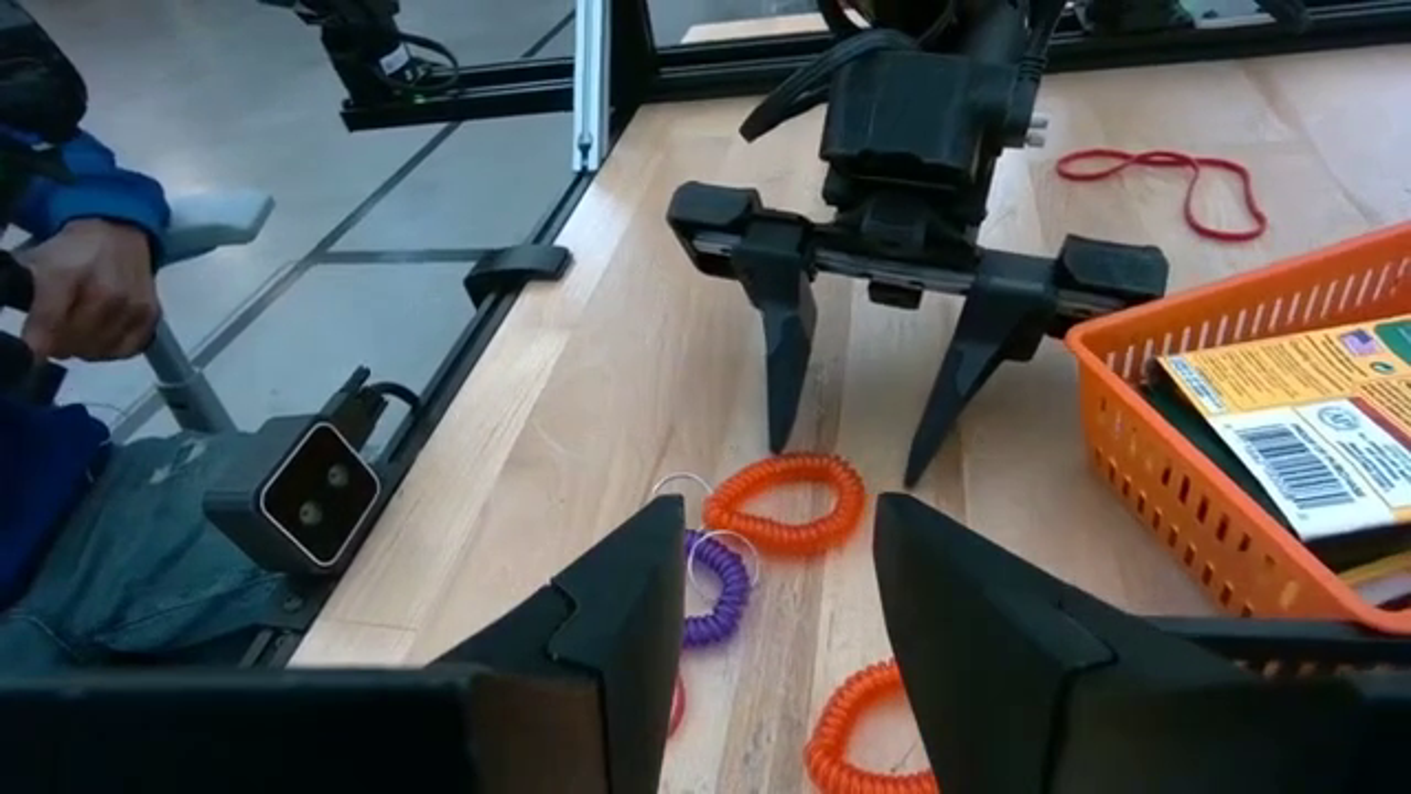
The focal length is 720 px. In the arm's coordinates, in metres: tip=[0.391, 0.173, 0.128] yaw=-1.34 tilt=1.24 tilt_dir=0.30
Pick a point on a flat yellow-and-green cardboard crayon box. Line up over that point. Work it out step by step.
Flat yellow-and-green cardboard crayon box: pixel (1301, 431)
Where the gripper would land: below the picture
Gap right in the picture ~ 0.149 m
Gap up in the picture ~ 0.079 m
Picture right, in the arm's axes = (cos(yaw), sin(yaw)) = (cos(-1.34), sin(-1.34)) = (0.229, -0.973)
Picture up, in the arm's axes = (-sin(yaw), cos(yaw)) = (0.973, 0.229)
Move = gap right * picture right + gap up * picture up = 0.149 * (0.229, -0.973) + 0.079 * (0.973, 0.229) = (0.111, -0.127) m
Goal = tip + move = (0.391, 0.173) + (0.111, -0.127) = (0.502, 0.046) m
Distance to move = sqrt(0.111**2 + (-0.127)**2) = 0.169 m
Lined up already (within 0.02 m)? 0.169 >= 0.02, so no
